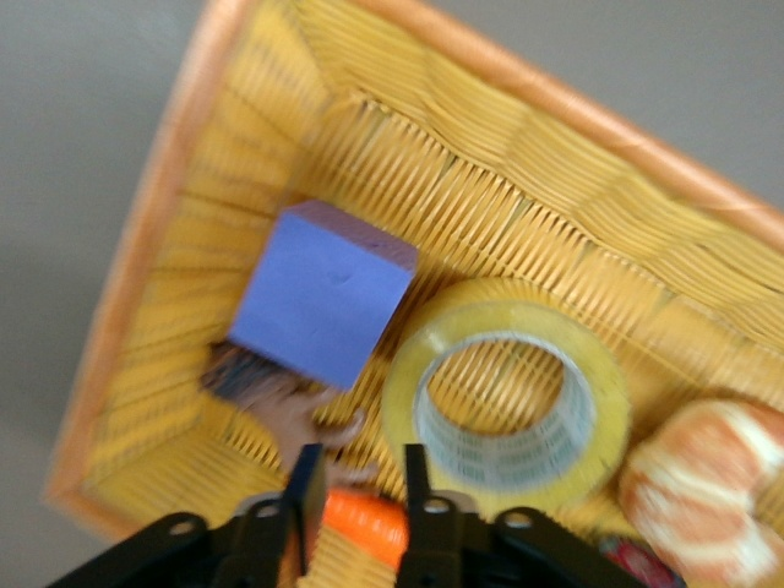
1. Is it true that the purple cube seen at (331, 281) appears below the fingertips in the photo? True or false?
False.
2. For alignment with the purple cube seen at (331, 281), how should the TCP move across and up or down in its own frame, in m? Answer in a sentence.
The sideways and vertical offset from the gripper's axis to the purple cube seen at (331, 281) is 0.015 metres to the left and 0.062 metres up.
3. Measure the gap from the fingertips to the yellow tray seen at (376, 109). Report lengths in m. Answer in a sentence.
The gap between the jaw tips and the yellow tray seen at (376, 109) is about 0.164 metres.
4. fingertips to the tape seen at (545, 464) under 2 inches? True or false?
False
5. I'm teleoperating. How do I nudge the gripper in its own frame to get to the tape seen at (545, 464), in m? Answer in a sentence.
The hand-frame displacement from the fingertips to the tape seen at (545, 464) is 0.086 metres to the right, 0.032 metres down and 0.065 metres forward.
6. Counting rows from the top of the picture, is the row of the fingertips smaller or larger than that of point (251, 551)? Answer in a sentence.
The row number is smaller for the fingertips.
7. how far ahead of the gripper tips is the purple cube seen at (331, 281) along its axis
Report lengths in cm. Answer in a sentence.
The approach-axis offset between the TCP and the purple cube seen at (331, 281) is 3.8 centimetres.
